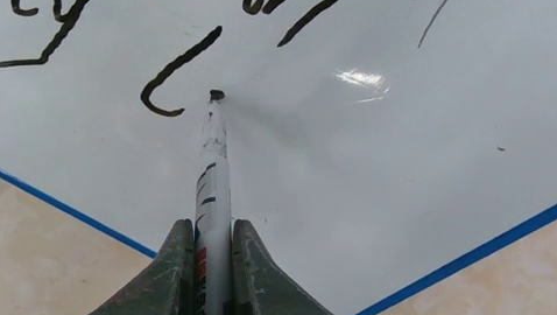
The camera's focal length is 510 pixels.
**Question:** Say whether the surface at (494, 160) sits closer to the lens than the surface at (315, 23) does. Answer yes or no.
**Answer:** No.

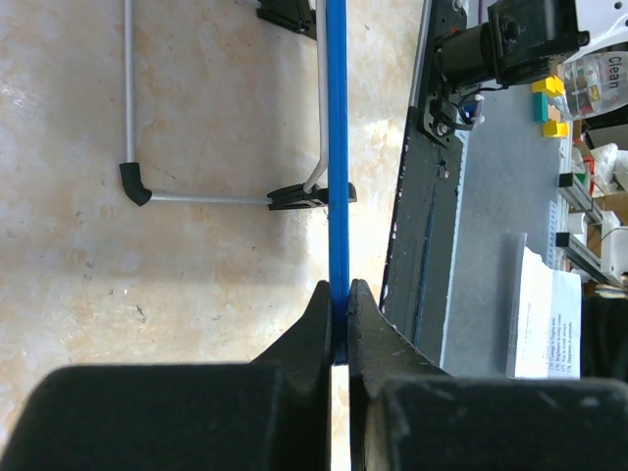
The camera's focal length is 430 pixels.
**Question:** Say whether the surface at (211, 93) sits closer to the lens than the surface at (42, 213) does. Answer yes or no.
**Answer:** No.

